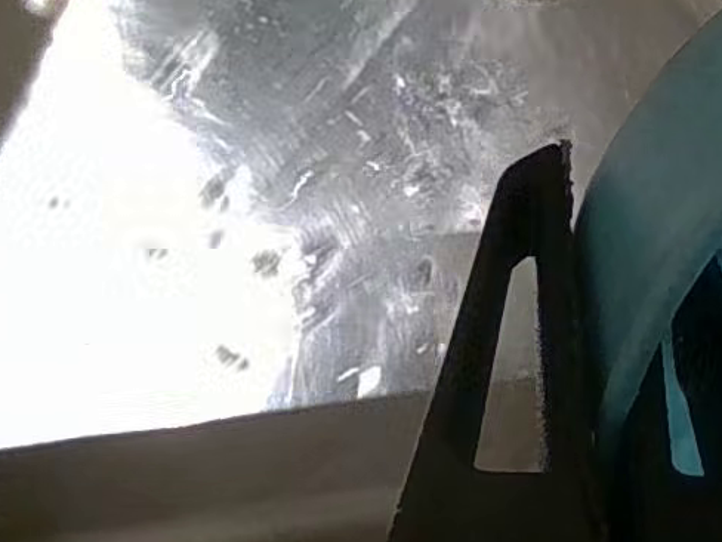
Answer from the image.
How far into the scene is the spot at pixel column 43, row 529, counting from the camera? Tell me briefly. Answer: 39.3 centimeters, roughly.
How far into the scene is the spot at pixel column 111, row 215, counting from the camera? Tell me briefly. Answer: 37.0 centimeters, roughly.
How far into the scene is the spot at pixel column 327, row 412, counting from the camera? Tell me briefly. Answer: 40.2 centimeters, roughly.
How far into the scene is the spot at pixel column 244, row 24, counting from the camera? Tell me briefly. Answer: 35.8 centimeters, roughly.
How far into the scene is the spot at pixel column 459, row 156, counting from the camera? Tell me briefly. Answer: 38.8 centimeters, roughly.
How far into the scene is the spot at pixel column 462, row 95, counting from the camera? Tell me briefly. Answer: 38.1 centimeters, roughly.
